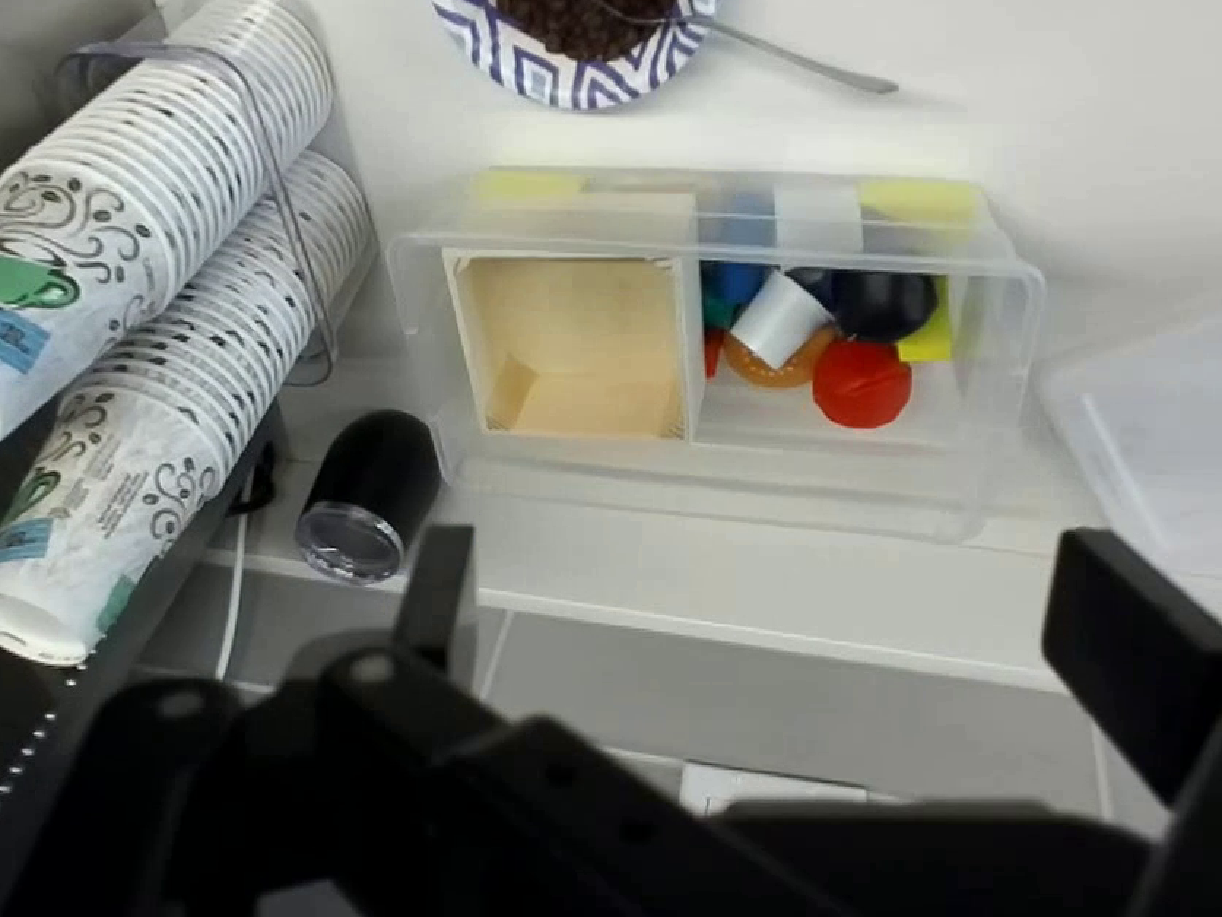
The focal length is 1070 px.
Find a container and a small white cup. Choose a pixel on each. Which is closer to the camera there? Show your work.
Container: pixel (759, 456), depth ≈ 77.1 cm
Small white cup: pixel (786, 313), depth ≈ 61.7 cm
Compare the depths: 61.7 < 77.1
Closer to the camera: small white cup
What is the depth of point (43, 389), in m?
0.439
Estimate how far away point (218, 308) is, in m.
0.568
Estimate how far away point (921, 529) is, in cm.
78.1
